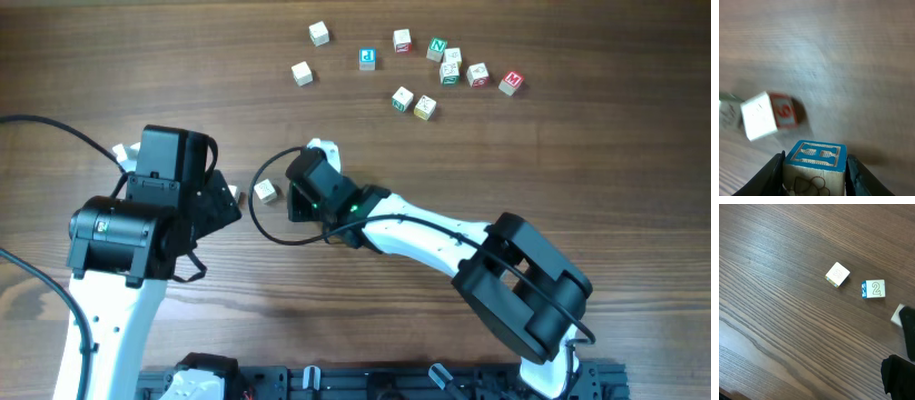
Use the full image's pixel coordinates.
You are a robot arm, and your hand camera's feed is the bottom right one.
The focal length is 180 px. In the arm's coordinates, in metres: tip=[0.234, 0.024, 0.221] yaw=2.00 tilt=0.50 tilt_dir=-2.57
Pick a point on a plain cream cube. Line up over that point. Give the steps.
Plain cream cube: pixel (837, 274)
Going straight down, the gripper lands at: (810, 326)
Error right in the picture: about 0.044 m
Error up in the picture: about 0.090 m
Picture right, in the arm's axes = (cos(yaw), sin(yaw)) = (cos(2.00), sin(2.00)) = (-0.416, 0.909)
Picture up, in the arm's axes = (-sin(yaw), cos(yaw)) = (-0.909, -0.416)
Move = error right * picture right + error up * picture up = 0.044 * (-0.416, 0.909) + 0.090 * (-0.909, -0.416) = (-0.100, 0.003) m
New position = tip + move = (0.234, 0.024) + (-0.100, 0.003) = (0.134, 0.027) m
Length of the move = sqrt((-0.100)^2 + 0.003^2) = 0.100 m
Lined up to begin with (within 0.02 m)? 0.100 >= 0.02, so no
